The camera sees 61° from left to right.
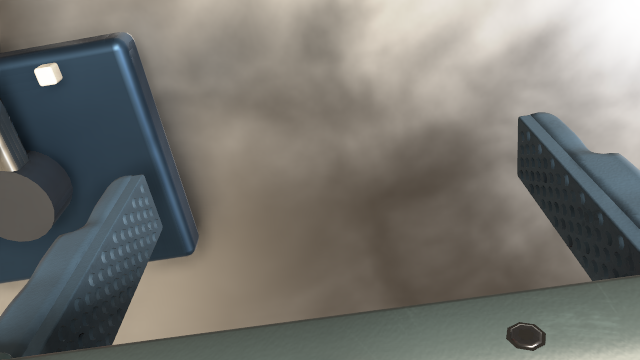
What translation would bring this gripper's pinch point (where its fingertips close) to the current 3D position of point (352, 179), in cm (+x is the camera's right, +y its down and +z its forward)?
(1.0, 0.2, 5.4)

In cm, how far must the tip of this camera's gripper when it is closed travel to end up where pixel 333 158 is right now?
5.0

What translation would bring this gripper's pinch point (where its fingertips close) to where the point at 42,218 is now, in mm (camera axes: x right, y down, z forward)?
(-99, 15, 21)

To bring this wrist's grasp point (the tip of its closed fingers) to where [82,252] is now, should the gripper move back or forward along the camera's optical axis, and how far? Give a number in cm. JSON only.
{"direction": "back", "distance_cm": 3.7}

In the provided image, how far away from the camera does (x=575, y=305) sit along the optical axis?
0.071 meters

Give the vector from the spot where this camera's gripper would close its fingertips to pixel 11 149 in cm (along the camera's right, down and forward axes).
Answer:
(-10.4, -0.8, 1.2)

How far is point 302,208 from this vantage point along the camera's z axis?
0.224 m

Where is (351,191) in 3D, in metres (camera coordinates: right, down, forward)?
(0.013, 0.005, 0.221)

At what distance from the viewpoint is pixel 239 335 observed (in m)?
0.077

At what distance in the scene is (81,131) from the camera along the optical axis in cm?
19.0

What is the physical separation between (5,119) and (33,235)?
0.135 ft

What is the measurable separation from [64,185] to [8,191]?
18 mm

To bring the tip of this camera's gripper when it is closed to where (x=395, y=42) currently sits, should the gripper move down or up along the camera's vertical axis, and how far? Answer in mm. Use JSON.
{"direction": "up", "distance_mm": 47}

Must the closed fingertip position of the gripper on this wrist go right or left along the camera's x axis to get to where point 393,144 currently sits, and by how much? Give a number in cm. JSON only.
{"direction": "right", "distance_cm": 2.5}

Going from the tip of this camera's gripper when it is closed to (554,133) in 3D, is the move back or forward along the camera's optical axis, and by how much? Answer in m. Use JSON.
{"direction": "back", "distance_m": 0.023}

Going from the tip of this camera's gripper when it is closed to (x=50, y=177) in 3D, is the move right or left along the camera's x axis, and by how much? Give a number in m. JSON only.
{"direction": "left", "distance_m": 0.096}

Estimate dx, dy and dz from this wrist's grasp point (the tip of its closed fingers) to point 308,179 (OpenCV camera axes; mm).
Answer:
(-8, 2, 54)

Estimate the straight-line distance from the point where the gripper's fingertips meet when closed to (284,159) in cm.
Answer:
5.3

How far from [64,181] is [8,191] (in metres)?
0.018

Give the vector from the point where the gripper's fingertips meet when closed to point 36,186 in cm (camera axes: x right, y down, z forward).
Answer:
(-9.7, 0.4, 1.5)
